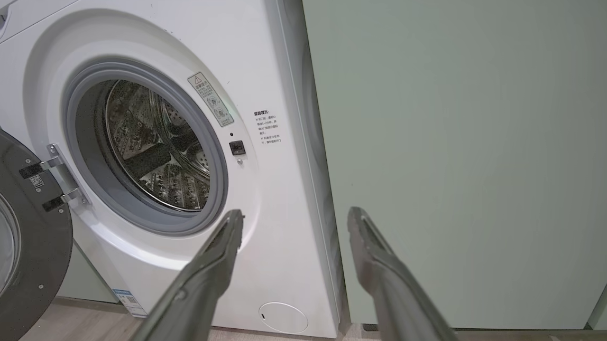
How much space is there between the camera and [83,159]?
0.48 m

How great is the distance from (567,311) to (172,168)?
945 mm

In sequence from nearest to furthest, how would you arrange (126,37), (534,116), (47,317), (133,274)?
(534,116), (126,37), (133,274), (47,317)

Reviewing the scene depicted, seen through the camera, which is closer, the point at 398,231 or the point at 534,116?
the point at 534,116

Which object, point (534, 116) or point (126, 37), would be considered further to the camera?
point (126, 37)

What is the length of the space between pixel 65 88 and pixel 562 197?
30.49 inches

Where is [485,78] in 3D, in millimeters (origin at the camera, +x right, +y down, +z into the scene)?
(204, -103, 294)

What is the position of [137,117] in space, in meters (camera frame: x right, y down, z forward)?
(-0.469, -0.148, 0.704)

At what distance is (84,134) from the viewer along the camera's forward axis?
473 millimetres

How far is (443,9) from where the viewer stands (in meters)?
0.27

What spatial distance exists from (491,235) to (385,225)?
151 millimetres

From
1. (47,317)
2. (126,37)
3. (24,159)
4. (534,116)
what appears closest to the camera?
(534,116)

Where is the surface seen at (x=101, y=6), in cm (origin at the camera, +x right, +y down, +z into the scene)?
(-27.0, -22.1, 32.6)

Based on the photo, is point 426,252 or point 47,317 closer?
point 426,252

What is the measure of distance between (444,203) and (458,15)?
0.23m

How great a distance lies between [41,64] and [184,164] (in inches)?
17.23

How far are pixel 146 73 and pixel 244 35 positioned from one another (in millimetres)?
171

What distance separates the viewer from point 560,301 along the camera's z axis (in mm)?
414

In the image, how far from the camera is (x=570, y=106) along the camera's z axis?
11.51 inches

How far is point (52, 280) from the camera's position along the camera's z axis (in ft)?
1.55

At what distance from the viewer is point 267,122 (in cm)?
35.3

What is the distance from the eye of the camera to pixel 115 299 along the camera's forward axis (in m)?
0.68

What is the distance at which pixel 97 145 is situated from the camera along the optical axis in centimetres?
50.9
